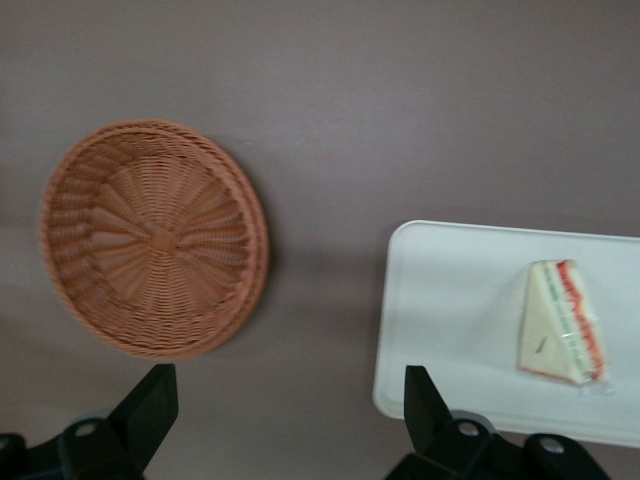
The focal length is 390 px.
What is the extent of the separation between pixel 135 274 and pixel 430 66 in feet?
1.502

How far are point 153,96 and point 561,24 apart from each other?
1.613ft

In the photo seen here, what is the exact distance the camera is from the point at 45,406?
0.582 meters

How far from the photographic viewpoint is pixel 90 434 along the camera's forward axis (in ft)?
0.333

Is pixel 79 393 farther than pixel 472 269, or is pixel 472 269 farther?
pixel 79 393

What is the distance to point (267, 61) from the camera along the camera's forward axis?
0.472m

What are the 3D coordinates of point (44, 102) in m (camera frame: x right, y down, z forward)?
(-0.367, -0.188, 0.509)

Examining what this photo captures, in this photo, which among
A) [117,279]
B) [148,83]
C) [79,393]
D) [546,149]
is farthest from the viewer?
[79,393]

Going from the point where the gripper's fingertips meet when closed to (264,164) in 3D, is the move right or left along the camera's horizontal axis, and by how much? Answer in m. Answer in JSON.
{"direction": "left", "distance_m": 0.062}

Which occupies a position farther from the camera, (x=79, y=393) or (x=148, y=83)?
(x=79, y=393)

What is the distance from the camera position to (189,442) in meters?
0.566

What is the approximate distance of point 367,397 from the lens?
52.7 centimetres

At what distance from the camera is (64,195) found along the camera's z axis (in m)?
0.481

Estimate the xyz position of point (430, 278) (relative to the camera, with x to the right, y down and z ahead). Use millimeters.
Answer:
(136, 42, 491)

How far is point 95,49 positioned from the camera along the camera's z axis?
0.491 m

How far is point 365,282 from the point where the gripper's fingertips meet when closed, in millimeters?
346

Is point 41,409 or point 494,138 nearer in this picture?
point 494,138

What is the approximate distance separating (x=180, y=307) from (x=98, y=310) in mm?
105

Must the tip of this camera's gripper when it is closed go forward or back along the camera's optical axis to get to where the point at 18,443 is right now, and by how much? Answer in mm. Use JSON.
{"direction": "back", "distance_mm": 62}

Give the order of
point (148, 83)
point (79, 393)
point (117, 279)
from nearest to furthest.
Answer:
point (148, 83) < point (117, 279) < point (79, 393)

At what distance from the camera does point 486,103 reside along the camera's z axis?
455 mm

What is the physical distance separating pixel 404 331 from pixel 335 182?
8.35 inches

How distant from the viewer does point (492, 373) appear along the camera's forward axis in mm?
502

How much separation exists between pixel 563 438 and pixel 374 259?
15.84 inches

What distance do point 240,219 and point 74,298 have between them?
0.239 meters

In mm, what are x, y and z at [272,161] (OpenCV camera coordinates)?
(-63, -106, 490)

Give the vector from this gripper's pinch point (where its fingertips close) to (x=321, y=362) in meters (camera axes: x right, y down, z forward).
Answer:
(0.010, 0.107, 0.362)
